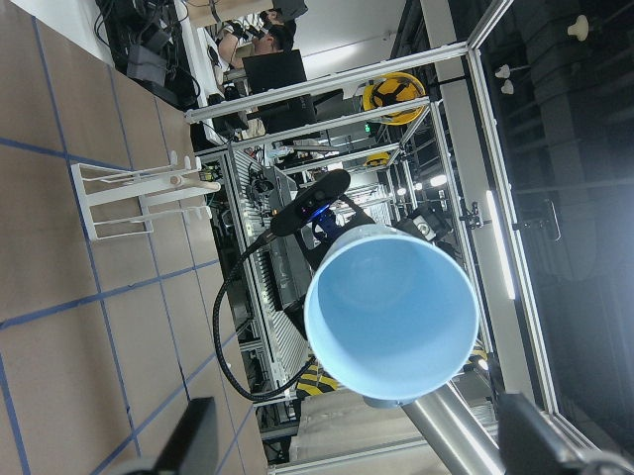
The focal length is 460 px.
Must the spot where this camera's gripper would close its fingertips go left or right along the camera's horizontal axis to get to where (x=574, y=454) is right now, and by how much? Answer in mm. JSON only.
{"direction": "right", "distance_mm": 50}

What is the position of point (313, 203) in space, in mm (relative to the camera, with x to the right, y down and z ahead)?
(-7, -29, 403)

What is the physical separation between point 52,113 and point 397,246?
0.681 metres

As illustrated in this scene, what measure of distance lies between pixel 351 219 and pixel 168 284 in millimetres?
735

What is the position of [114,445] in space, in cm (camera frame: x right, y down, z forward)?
(-32.0, 32.4, 70.6)

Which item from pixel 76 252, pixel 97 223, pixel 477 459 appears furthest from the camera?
pixel 97 223

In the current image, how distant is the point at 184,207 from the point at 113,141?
34.6 centimetres

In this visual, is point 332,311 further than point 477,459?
No

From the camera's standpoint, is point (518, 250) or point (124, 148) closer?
point (124, 148)

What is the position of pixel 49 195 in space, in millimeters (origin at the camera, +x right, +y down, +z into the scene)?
(-407, -62, 683)

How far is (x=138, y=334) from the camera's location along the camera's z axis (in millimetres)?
853

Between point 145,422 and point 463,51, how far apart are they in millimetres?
1244

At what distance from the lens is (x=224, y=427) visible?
1183 mm

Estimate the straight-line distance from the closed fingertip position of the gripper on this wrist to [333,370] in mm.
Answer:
93

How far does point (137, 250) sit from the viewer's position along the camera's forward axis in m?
0.922

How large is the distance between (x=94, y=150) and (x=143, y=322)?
334 millimetres

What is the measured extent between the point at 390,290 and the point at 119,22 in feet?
3.672

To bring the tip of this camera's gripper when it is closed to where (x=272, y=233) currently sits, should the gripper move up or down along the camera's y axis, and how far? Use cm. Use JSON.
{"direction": "up", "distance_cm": 6.2}

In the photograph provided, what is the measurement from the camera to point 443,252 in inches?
10.09

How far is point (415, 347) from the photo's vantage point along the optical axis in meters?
0.286

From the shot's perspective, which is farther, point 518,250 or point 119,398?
point 518,250

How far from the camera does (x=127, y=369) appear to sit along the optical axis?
31.18 inches

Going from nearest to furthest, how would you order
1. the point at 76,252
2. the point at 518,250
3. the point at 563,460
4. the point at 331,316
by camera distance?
the point at 563,460 < the point at 331,316 < the point at 76,252 < the point at 518,250

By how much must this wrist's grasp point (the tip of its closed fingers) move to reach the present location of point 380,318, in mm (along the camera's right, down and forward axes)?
(29, -2, 157)

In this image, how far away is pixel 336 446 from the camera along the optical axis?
1877 millimetres

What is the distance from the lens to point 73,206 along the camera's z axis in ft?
2.433

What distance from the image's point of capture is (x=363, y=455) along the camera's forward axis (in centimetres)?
149.3
